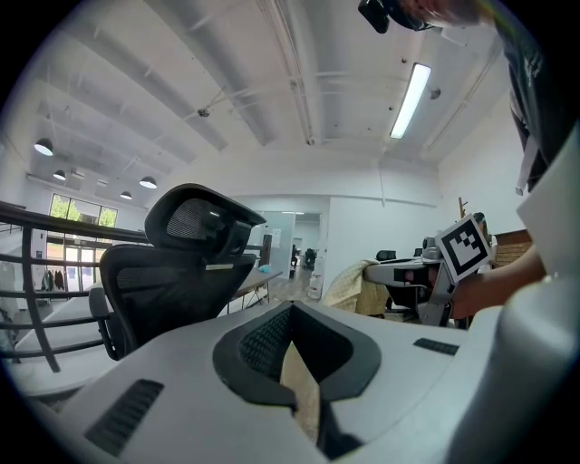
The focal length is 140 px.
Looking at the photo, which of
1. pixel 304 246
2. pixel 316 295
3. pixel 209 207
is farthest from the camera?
pixel 304 246

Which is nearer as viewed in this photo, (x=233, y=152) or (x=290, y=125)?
(x=290, y=125)

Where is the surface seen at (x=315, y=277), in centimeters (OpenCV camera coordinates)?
(59.2, 105.4, 307.8)

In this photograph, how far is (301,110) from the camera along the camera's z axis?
1.834m

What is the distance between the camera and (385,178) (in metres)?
2.221

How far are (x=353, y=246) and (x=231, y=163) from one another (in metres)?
3.611

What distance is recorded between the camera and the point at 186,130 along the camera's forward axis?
2421 millimetres

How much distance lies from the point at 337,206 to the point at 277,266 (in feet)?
9.491

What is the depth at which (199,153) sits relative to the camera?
3.427 meters

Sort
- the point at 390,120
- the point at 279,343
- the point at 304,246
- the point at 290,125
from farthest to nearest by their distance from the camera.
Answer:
the point at 304,246 → the point at 290,125 → the point at 390,120 → the point at 279,343

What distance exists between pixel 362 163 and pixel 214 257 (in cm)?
298.6

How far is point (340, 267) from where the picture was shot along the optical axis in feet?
7.936

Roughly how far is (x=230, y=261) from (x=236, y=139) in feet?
12.488

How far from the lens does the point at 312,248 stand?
4128 mm

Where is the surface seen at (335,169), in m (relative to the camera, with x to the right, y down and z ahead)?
(0.901, -1.248, 2.516)

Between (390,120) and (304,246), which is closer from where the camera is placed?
(390,120)

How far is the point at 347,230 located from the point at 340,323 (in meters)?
2.560

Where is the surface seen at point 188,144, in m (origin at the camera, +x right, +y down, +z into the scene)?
(-2.882, -2.489, 2.942)

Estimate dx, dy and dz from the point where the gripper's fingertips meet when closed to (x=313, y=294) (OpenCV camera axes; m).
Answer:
(0.512, 1.378, 2.850)

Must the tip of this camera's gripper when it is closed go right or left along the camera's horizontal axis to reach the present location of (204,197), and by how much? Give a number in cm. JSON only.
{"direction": "left", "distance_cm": 18.2}

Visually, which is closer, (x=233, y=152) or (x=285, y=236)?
(x=233, y=152)

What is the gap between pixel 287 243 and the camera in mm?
4418

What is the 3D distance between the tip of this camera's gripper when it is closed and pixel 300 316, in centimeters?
2.1

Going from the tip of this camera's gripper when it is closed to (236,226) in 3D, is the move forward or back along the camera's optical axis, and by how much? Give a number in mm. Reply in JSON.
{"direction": "forward", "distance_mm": 211}

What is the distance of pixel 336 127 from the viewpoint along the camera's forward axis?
85.45 inches

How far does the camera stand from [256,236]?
4.391 m

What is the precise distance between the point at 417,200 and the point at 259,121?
352.2 cm
